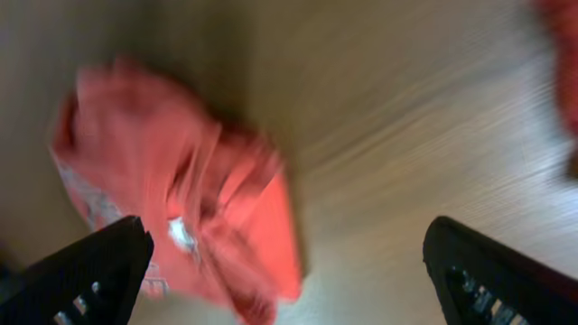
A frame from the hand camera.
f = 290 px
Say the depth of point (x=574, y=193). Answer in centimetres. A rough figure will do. 20 centimetres
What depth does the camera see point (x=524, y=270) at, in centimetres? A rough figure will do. 6 centimetres
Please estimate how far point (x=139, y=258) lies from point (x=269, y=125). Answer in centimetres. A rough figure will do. 18 centimetres
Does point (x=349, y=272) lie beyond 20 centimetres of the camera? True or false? true
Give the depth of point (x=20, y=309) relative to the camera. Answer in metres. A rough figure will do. 0.06 metres
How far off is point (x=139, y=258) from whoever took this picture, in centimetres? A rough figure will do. 10 centimetres
